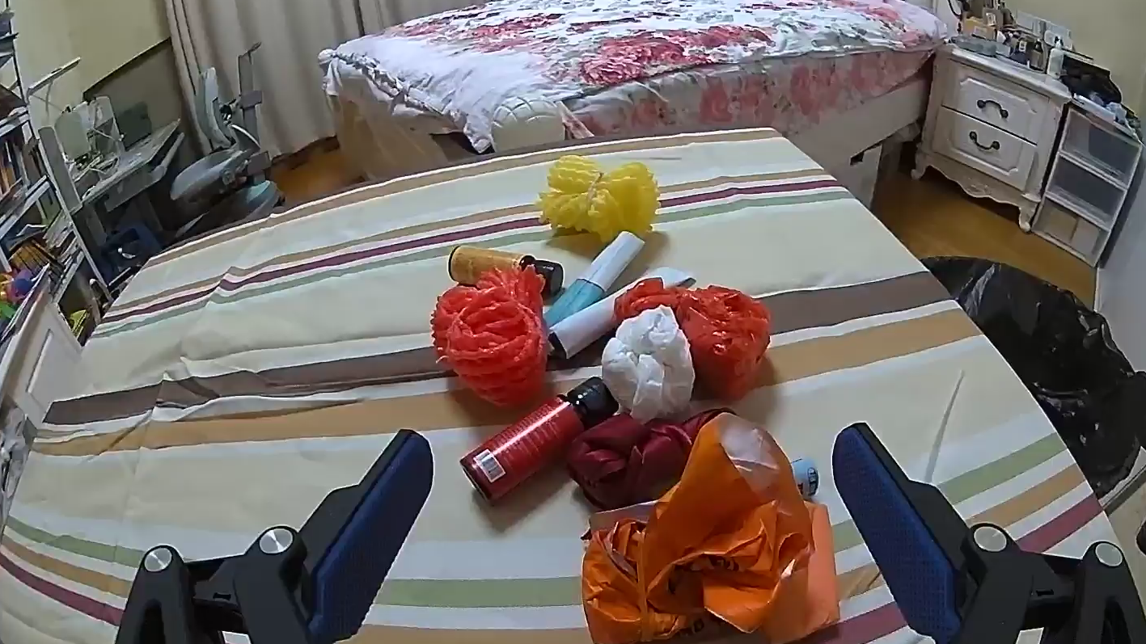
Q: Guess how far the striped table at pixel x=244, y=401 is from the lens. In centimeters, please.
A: Around 22.7cm.
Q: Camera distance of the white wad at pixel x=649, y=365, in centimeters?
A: Around 19.1cm.
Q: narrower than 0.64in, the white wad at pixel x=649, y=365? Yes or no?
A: No.
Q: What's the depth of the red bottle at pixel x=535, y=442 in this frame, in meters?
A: Around 0.187m.
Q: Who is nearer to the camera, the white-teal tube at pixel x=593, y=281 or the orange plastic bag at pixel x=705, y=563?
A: The orange plastic bag.
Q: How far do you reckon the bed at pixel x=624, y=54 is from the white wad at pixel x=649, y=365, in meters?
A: Around 0.675m.
